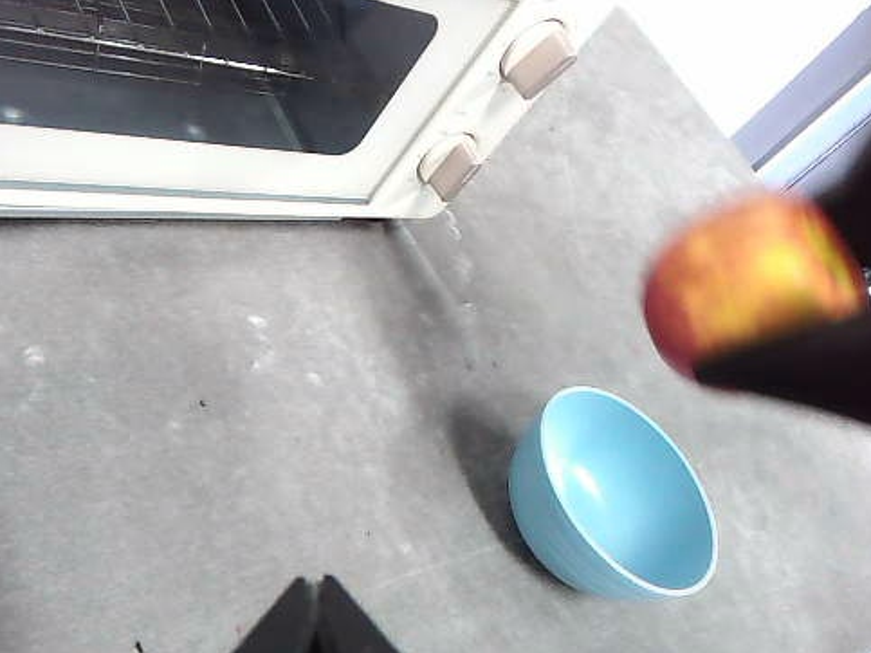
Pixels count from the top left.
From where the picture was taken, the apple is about 20.6 cm away.
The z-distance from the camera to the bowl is 48.9 cm.
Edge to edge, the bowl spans 11.5 cm.
